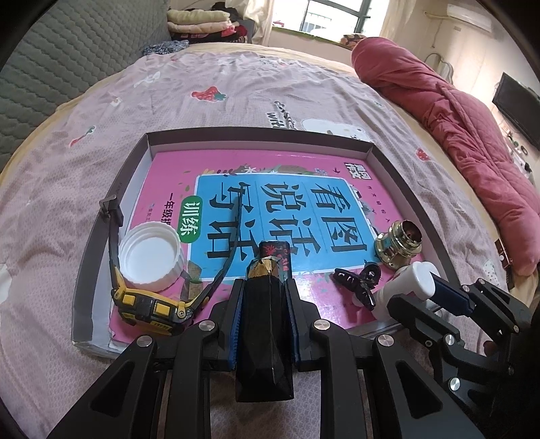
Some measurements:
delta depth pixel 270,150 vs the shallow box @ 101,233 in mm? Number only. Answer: 118
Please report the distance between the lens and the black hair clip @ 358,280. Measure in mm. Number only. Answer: 140
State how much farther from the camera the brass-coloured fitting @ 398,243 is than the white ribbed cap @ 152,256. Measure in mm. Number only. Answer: 21
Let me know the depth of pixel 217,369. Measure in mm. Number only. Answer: 66
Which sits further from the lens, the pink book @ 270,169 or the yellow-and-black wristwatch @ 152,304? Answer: pink book
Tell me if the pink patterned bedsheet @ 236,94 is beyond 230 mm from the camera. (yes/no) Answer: yes
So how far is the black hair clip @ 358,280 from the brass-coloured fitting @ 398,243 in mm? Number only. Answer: 53
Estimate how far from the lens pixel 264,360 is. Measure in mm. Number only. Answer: 77
